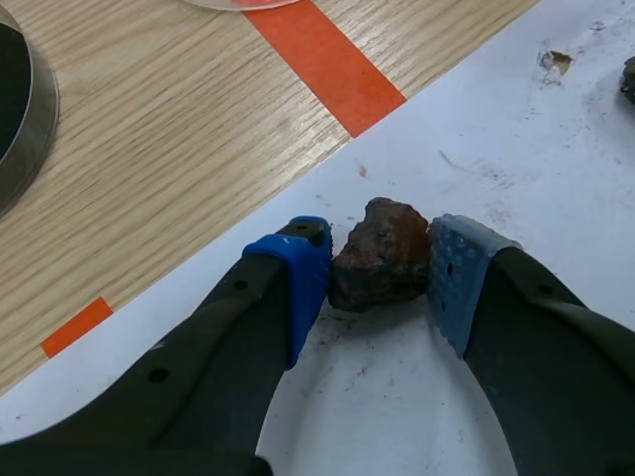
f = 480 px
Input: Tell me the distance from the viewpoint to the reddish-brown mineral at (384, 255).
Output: 12.1 centimetres from the camera.
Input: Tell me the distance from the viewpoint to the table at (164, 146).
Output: 14.0 centimetres from the camera.
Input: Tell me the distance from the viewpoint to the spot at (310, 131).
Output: 13.7 centimetres from the camera.
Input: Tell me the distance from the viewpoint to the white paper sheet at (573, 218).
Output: 12.1 centimetres from the camera.
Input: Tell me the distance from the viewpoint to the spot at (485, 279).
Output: 10.7 centimetres from the camera.
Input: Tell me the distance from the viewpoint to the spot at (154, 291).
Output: 12.6 centimetres from the camera.
